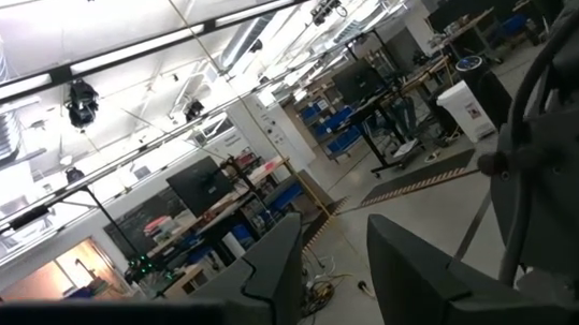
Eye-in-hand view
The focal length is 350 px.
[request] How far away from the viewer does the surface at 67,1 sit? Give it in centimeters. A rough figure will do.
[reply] 277
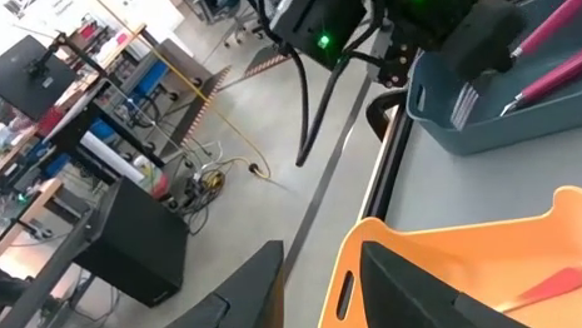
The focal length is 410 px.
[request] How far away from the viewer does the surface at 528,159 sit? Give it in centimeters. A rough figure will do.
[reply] 41
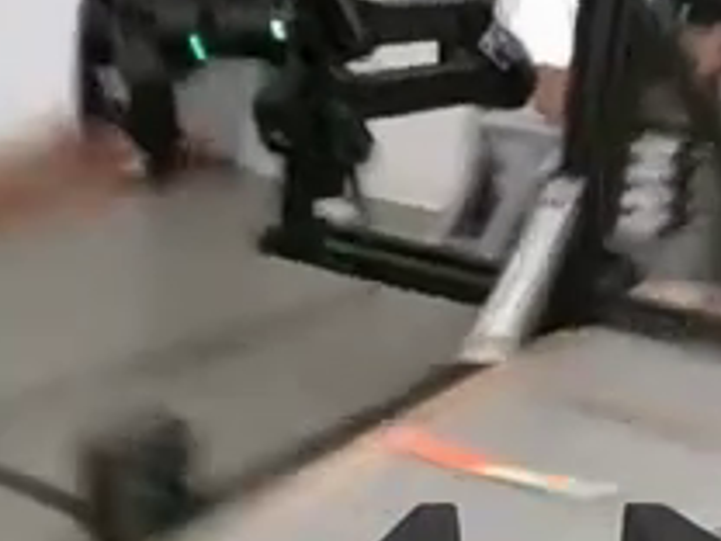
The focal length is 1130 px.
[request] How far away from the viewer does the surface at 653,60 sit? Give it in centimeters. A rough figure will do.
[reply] 74
